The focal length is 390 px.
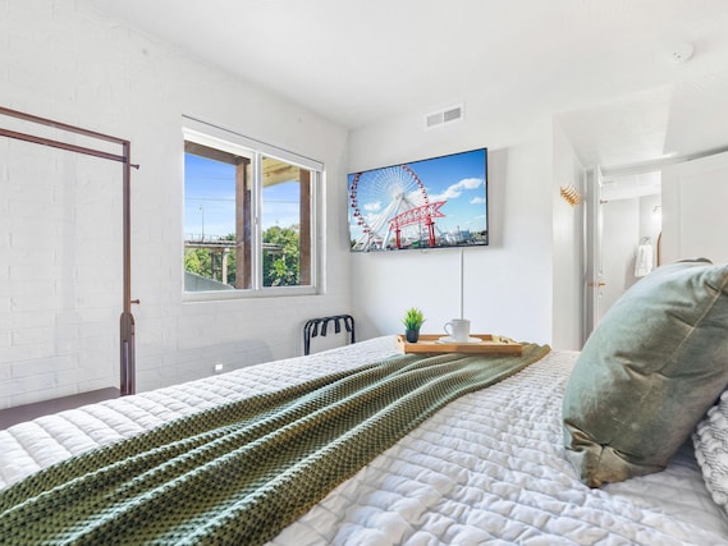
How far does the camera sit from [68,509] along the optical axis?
1.88 ft

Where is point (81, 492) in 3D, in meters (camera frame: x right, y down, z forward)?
(-0.45, 0.35, 0.60)

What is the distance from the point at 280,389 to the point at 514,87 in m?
2.95

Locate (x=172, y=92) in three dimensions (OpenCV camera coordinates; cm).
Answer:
(-127, -119, 252)

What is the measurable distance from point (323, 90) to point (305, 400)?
278cm

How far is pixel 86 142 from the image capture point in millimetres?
2108

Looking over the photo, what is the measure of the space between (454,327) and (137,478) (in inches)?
59.2

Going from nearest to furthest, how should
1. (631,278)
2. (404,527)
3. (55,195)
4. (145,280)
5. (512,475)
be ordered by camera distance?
(404,527)
(512,475)
(55,195)
(145,280)
(631,278)

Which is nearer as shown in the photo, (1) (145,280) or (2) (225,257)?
(1) (145,280)

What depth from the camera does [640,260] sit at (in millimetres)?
5452

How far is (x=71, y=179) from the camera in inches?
80.1

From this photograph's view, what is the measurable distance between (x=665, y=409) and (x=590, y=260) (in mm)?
3982

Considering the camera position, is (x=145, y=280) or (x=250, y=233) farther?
(x=250, y=233)

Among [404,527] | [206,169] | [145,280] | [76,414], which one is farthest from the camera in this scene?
[206,169]

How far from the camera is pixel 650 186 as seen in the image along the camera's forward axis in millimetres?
4795

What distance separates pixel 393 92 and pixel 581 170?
7.34ft

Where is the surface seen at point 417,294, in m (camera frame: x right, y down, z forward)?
(0.48, 0.20, 3.50)

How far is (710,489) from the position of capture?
2.07 feet

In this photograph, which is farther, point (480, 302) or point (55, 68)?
point (480, 302)

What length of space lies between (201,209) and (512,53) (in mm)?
2420

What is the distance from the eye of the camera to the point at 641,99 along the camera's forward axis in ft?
8.91

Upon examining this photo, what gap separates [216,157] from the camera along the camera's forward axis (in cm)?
294

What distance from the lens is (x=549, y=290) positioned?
288 cm
